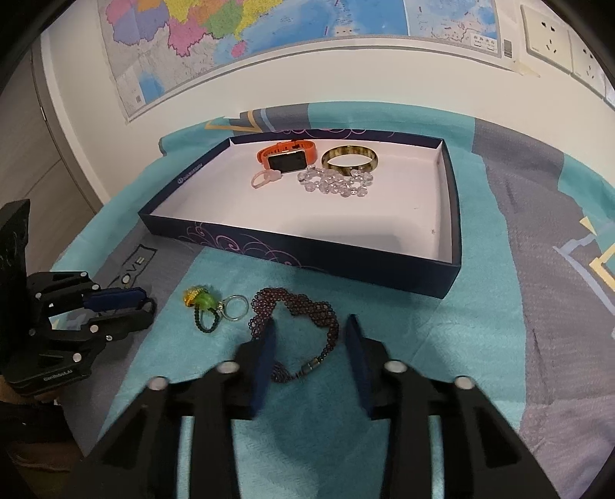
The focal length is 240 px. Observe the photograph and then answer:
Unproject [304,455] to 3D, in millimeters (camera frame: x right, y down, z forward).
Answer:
(-2, 91, 86)

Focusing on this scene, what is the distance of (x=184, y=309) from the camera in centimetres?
15.5

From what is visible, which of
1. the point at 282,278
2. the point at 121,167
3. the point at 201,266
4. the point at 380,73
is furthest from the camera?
the point at 121,167

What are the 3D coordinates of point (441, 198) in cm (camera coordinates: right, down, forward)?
(11.9, -6.0, 18.0)

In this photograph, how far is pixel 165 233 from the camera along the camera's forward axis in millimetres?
211

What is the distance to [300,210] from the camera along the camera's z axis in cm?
19.9

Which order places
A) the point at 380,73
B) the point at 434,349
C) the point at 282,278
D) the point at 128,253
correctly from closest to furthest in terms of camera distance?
the point at 434,349 → the point at 282,278 → the point at 128,253 → the point at 380,73

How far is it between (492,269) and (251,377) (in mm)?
162

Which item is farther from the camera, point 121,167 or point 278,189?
point 121,167

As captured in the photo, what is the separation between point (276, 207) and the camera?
0.683 ft

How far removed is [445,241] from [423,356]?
82 millimetres

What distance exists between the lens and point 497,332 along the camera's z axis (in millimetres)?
101

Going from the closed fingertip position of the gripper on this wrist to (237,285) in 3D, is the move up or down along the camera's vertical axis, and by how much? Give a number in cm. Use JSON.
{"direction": "up", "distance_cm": 2.3}

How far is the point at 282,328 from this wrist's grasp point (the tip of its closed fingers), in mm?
17

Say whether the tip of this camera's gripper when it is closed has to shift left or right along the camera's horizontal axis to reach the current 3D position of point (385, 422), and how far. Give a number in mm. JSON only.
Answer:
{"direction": "right", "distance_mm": 35}

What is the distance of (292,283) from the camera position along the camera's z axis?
0.153 m

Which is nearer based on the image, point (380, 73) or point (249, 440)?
point (249, 440)

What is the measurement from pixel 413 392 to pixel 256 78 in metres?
0.461

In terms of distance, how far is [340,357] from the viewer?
11.6 centimetres

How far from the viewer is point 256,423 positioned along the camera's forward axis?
0.099m

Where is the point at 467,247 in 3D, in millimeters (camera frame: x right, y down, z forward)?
(117, -13, 144)

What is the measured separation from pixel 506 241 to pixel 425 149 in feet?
0.453

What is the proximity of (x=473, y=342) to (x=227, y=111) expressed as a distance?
51.8cm

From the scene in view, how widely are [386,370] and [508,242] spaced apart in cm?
15.7

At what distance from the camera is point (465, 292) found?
0.404 ft

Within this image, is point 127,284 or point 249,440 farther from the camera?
point 127,284

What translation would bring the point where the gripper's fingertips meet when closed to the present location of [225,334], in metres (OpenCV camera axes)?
(-0.054, 0.007, 0.008)
